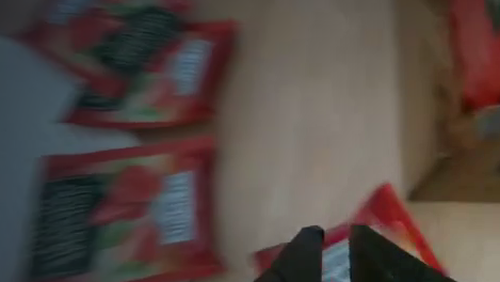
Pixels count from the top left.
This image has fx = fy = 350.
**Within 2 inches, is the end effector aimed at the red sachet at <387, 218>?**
yes

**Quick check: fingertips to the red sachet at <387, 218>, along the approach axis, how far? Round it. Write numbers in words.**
one inch

